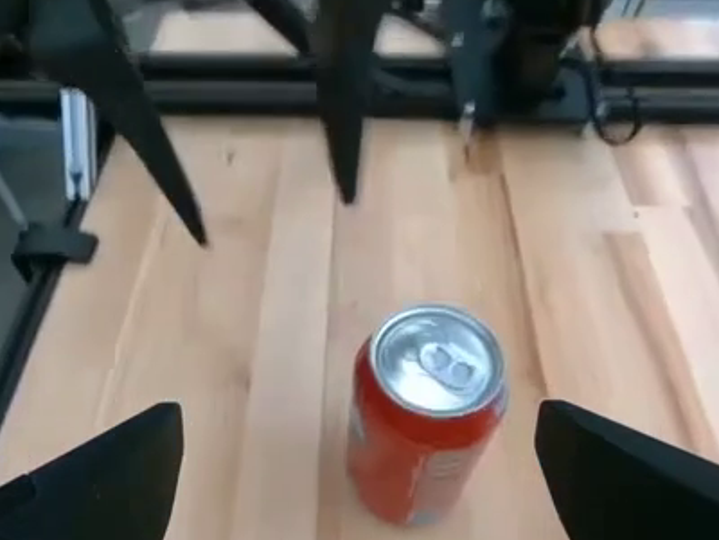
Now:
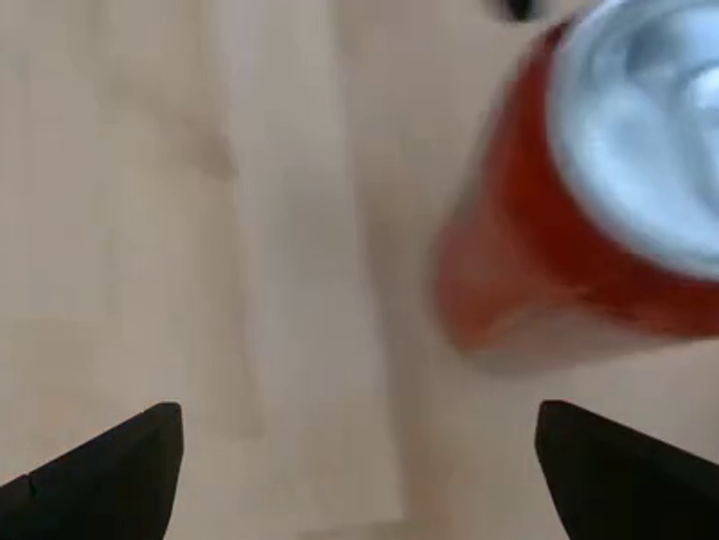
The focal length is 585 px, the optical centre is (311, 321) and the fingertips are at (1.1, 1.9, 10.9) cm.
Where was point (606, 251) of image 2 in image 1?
[409, 416]
